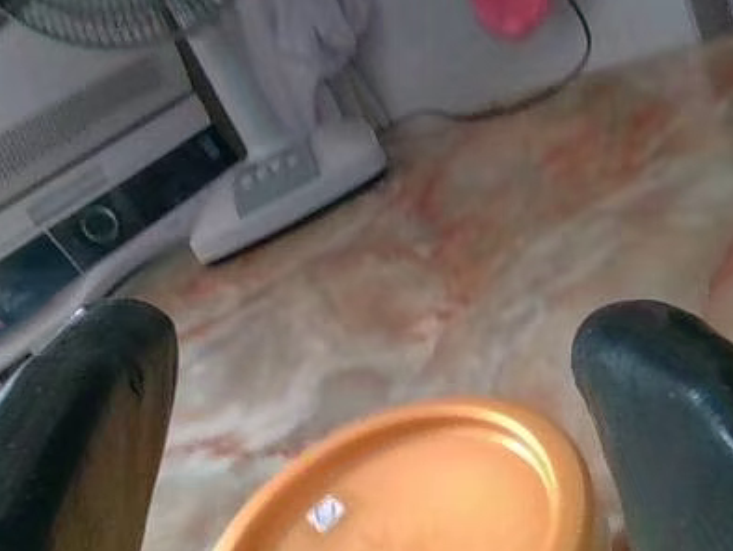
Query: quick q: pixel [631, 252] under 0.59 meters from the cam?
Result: yes
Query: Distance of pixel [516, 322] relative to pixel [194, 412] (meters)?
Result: approx. 0.236 meters
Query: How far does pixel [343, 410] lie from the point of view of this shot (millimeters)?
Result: approx. 427 millimeters
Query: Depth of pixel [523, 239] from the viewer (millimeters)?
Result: approx. 515 millimeters
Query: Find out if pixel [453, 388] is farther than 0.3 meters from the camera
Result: yes
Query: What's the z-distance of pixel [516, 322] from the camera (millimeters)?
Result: approx. 425 millimeters
